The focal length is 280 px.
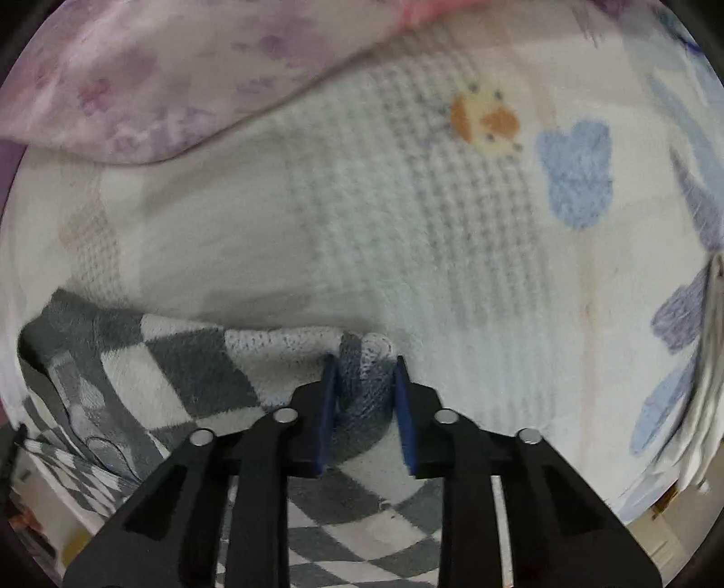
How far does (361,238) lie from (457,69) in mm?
96

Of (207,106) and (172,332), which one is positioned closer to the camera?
(207,106)

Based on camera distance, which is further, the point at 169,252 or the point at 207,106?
the point at 169,252

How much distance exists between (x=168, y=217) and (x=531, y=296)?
181 millimetres

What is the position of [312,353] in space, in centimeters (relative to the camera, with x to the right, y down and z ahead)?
(-2.0, 2.4, 11.1)

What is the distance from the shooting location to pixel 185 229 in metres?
0.112

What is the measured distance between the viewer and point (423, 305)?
4.58 inches

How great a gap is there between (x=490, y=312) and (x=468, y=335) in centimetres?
1.5

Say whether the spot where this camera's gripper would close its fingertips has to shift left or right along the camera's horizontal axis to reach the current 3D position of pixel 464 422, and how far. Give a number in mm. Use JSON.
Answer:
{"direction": "right", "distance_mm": 30}

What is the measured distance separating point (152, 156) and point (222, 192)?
54mm

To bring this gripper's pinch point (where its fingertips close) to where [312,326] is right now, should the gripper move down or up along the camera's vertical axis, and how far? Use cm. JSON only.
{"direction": "up", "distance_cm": 2.4}

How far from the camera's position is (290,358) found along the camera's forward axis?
0.369 ft

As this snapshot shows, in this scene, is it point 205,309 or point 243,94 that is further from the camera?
point 205,309

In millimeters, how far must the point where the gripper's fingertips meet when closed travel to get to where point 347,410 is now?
28

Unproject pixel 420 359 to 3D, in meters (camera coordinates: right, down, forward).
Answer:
(0.026, 0.028, 0.119)

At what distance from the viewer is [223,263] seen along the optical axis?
4.54 inches

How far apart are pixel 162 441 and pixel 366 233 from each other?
169 millimetres

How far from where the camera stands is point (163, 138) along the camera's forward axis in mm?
95

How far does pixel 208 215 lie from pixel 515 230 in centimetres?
13.9

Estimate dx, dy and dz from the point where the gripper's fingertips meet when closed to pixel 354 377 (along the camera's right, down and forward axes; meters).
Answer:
(-0.003, -0.005, -0.023)

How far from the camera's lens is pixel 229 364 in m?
0.114

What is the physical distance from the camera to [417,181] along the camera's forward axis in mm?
106

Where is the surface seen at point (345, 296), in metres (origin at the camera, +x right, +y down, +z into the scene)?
(-0.006, 0.000, 0.117)

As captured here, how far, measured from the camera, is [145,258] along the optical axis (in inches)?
4.56

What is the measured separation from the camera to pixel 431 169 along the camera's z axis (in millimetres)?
105
